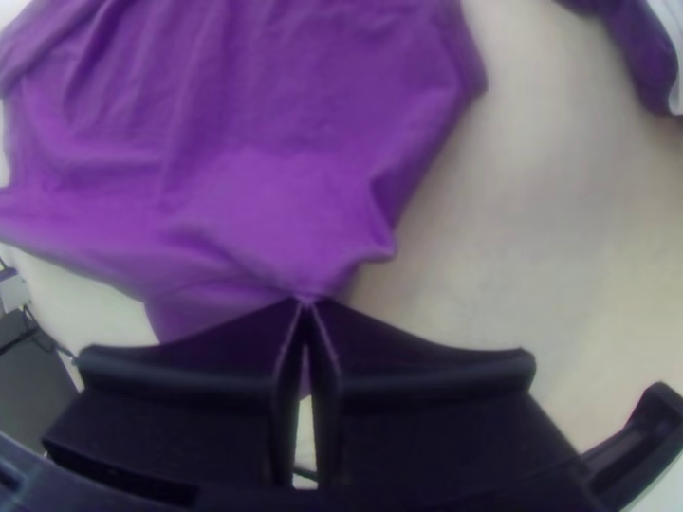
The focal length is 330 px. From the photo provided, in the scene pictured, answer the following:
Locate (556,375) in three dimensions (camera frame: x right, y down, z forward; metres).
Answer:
(0.152, 0.088, 0.182)

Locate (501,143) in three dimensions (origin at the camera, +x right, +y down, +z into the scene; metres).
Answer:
(0.082, -0.054, 0.144)

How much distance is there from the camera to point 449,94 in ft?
0.43

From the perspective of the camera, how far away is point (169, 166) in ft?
0.58

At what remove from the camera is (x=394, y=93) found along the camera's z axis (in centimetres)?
14.0

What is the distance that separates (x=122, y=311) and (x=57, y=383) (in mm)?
387

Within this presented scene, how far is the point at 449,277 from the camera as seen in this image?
0.18 meters

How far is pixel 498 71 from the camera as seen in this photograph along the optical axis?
13.0 centimetres

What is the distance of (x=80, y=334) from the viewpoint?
1.079ft

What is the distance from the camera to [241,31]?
13.9 centimetres

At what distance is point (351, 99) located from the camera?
145mm

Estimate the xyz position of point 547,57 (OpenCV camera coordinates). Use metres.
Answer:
(0.110, -0.096, 0.119)

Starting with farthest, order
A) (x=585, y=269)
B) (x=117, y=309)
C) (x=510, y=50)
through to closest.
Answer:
(x=117, y=309)
(x=585, y=269)
(x=510, y=50)

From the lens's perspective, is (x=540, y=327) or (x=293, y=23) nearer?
(x=293, y=23)

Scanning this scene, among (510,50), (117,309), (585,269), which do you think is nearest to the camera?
(510,50)

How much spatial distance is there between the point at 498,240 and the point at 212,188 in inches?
6.37

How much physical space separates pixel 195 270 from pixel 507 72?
0.20 m

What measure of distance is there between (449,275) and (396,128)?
3.34 inches

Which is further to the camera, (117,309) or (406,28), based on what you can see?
(117,309)

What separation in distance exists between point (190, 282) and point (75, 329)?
32.5cm

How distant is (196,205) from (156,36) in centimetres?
11.8

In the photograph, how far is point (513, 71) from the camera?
0.419 ft

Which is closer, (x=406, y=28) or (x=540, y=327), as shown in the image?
(x=406, y=28)
